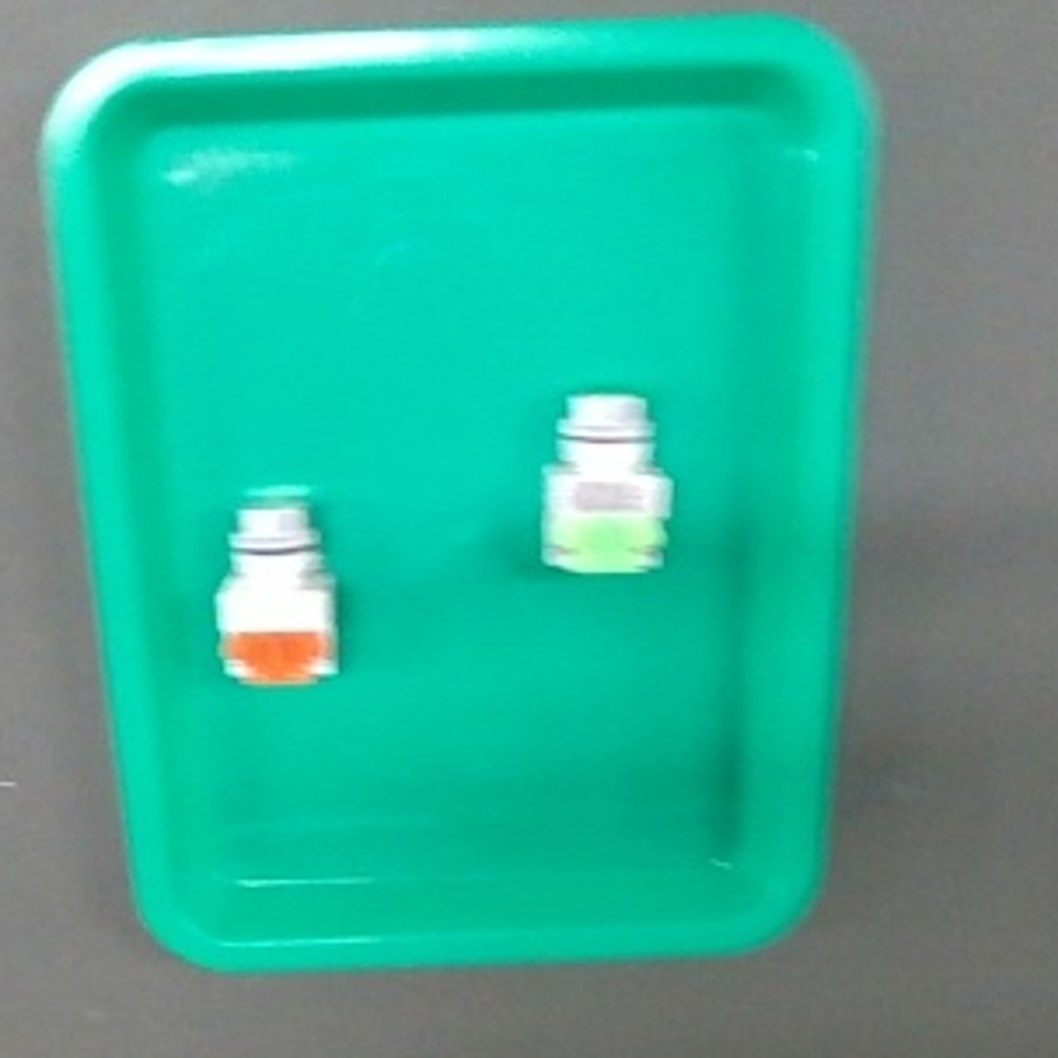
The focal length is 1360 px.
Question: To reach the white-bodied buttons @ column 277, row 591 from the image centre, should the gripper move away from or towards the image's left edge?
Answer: towards

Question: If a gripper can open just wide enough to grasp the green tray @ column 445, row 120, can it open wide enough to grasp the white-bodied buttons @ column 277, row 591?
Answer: yes

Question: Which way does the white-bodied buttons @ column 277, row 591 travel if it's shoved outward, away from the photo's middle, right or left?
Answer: left

